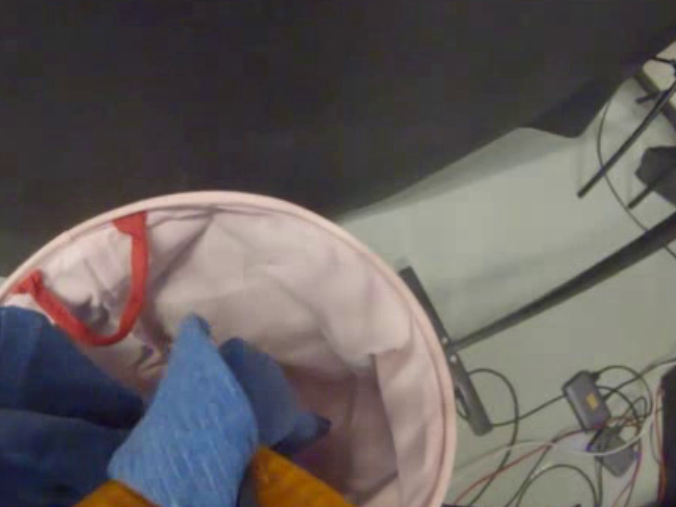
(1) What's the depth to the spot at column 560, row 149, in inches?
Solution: 40.6in
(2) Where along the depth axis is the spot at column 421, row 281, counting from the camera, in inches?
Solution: 34.7in
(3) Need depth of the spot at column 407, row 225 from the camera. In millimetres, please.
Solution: 931mm
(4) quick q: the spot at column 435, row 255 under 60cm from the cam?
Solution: nope
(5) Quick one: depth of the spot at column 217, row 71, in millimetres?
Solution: 430mm
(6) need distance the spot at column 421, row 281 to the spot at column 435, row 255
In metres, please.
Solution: 0.065m
